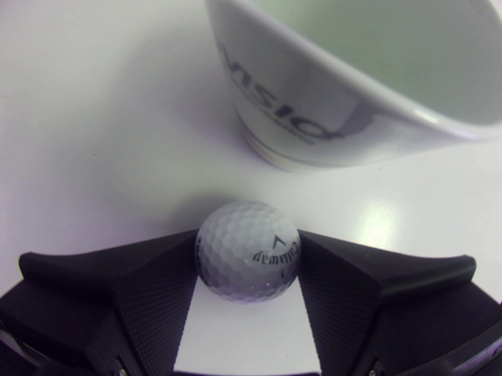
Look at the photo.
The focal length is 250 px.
Can I get the width of the white dimpled golf ball? Answer: ~4.9 centimetres
The white dimpled golf ball and the white ceramic cup: which is further from the camera? Answer: the white dimpled golf ball
what is distance of the pale grey table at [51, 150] to the camera Answer: ~12.1 centimetres
